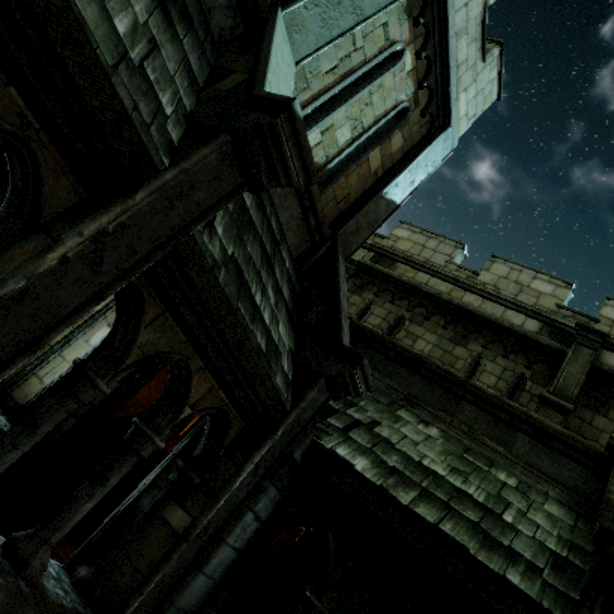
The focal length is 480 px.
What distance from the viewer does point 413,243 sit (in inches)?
534

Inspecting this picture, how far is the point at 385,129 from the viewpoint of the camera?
7294 mm

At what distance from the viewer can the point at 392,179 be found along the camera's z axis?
7.55 metres

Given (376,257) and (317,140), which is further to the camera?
(376,257)

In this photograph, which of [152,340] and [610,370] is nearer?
[152,340]

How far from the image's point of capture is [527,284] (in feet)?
38.4

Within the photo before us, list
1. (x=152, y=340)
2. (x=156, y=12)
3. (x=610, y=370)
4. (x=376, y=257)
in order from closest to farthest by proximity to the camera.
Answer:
(x=156, y=12) < (x=152, y=340) < (x=610, y=370) < (x=376, y=257)

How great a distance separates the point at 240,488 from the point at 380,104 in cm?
546

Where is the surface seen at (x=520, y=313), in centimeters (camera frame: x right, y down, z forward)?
(517, 14, 1122)

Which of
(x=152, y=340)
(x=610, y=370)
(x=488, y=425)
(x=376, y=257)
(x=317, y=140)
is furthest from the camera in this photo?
(x=376, y=257)

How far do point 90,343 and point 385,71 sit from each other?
32.4 ft

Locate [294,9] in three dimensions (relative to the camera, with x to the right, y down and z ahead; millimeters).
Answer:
(-131, -3182, 4804)

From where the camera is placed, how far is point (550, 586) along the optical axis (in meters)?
4.56

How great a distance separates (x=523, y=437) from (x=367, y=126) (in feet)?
16.3

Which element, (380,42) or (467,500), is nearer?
(467,500)

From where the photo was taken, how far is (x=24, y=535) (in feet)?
14.3

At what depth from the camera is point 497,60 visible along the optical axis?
8.74 m

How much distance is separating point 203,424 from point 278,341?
1.24 meters

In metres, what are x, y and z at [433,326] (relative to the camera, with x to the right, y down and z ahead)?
(3.20, 0.46, 11.94)

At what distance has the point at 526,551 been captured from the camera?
4878 mm

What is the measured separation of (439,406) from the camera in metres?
7.24

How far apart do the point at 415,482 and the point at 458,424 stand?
5.53 feet

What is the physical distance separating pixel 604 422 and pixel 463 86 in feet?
23.8
